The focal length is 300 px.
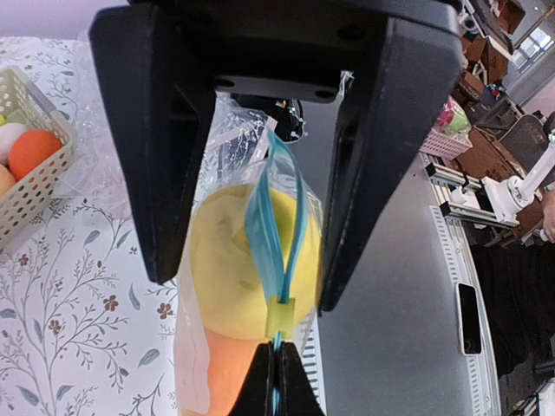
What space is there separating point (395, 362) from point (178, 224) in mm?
430

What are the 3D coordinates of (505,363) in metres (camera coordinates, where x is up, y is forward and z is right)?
(-0.438, 0.557, 0.632)

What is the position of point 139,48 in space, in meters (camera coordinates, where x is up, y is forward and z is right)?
(0.036, 0.057, -0.031)

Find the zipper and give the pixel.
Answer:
[276, 217]

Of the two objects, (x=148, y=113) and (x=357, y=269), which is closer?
(x=148, y=113)

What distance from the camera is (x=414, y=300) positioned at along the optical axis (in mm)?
453

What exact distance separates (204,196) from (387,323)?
1.092 ft

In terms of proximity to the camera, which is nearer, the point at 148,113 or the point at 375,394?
the point at 148,113

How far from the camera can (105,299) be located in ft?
0.926

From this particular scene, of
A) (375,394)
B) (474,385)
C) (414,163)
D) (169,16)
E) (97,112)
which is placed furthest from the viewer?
(414,163)

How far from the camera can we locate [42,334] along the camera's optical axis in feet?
0.757

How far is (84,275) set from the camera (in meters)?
0.284

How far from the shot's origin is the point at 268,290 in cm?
9.8

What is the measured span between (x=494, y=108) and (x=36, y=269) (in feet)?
14.761

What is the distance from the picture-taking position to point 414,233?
0.531m

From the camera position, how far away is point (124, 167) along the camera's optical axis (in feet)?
0.224

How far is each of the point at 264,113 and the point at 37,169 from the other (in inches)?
13.56

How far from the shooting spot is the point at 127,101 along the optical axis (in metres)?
0.062
